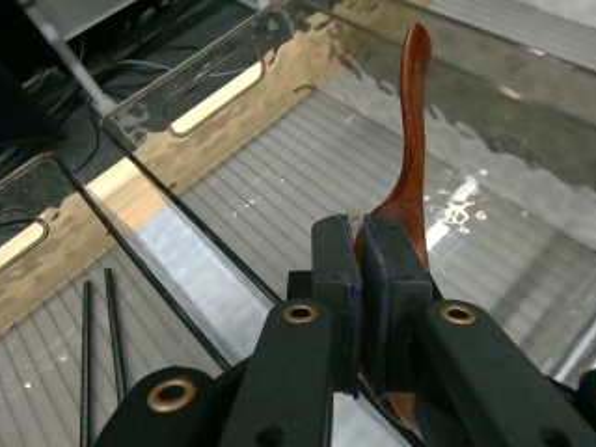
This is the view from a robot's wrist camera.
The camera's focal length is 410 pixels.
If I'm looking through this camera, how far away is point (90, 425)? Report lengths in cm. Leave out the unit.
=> 22.1
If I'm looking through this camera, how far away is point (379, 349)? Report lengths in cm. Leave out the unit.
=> 8.1
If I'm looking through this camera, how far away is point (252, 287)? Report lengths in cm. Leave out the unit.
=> 24.7
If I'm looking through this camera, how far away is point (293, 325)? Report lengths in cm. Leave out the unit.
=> 6.9
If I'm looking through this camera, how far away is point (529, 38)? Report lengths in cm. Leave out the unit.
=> 31.8
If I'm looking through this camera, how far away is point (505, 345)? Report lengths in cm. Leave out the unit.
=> 6.1
